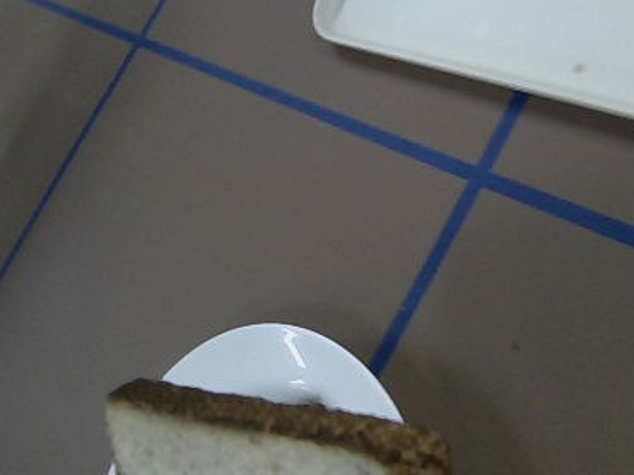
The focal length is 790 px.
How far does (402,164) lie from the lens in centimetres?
48.3

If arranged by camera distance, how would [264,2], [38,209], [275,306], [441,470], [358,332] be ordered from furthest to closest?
[38,209] → [264,2] → [275,306] → [358,332] → [441,470]

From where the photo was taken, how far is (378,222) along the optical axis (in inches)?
18.90

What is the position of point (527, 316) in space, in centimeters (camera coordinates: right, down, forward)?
(10.7, 4.0, 40.4)

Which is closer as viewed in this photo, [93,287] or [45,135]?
[93,287]

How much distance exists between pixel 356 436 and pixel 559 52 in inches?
13.37

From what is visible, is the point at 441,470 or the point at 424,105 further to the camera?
the point at 424,105

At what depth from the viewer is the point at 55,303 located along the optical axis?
0.650m

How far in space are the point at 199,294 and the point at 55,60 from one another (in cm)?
36.9

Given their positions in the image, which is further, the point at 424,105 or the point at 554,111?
the point at 424,105

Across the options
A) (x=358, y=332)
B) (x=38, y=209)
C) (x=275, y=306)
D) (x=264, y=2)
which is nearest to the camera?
(x=358, y=332)

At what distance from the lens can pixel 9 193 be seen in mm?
752

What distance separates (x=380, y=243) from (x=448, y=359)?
8.6cm

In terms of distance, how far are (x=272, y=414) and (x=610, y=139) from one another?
300mm

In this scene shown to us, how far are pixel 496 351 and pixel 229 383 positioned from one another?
6.45 inches

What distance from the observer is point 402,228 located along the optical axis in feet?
1.537

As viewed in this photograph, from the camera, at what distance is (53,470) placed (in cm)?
58.3

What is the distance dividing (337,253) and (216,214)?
0.119 m

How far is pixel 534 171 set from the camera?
427mm

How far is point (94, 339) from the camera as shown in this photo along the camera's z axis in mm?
605

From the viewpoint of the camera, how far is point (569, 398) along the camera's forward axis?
1.243 feet

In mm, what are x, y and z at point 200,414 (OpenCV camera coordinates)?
(-25, 38, 176)

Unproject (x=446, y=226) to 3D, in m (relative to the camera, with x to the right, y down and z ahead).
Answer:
(0.074, -0.006, 0.450)
